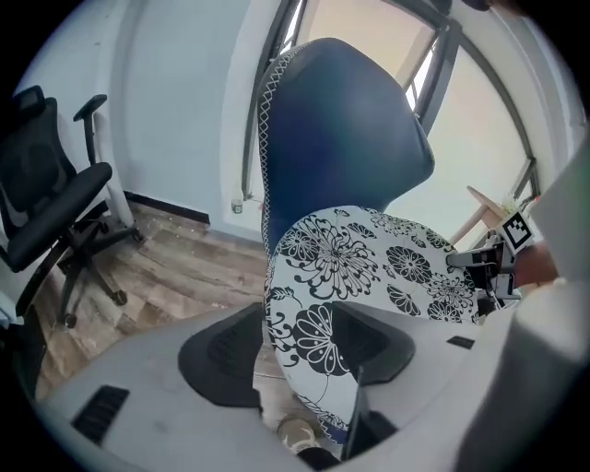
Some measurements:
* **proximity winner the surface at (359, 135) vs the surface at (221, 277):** surface at (359, 135)
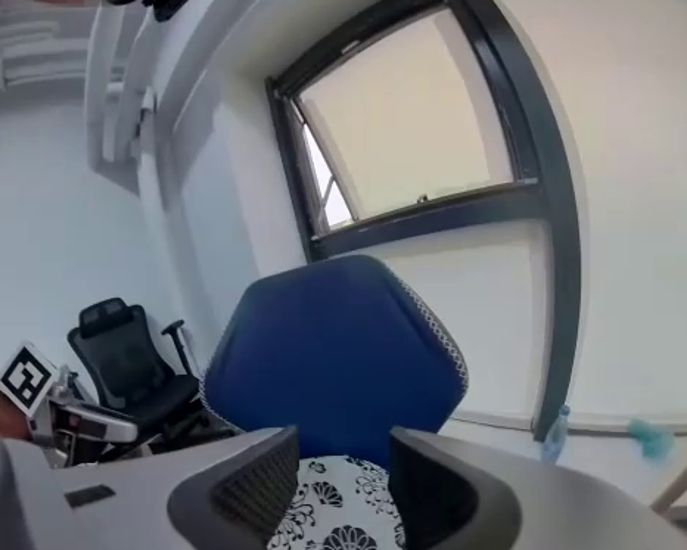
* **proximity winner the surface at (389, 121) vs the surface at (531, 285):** surface at (531, 285)
